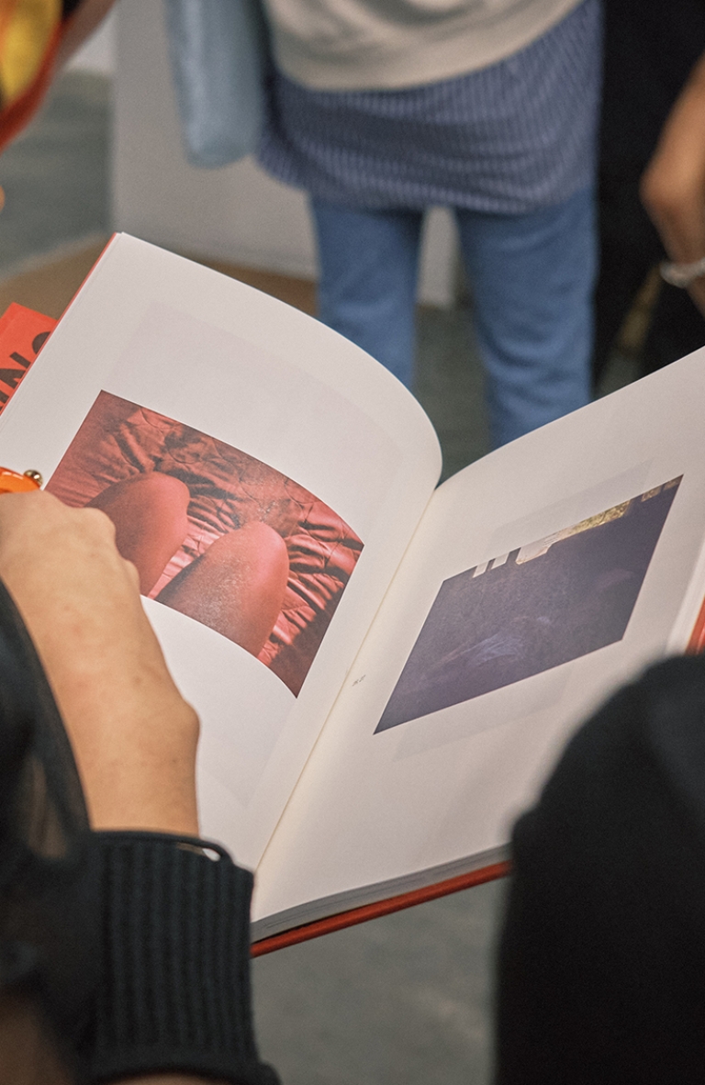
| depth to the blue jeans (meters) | 2.17 |
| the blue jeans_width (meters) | 0.42 |
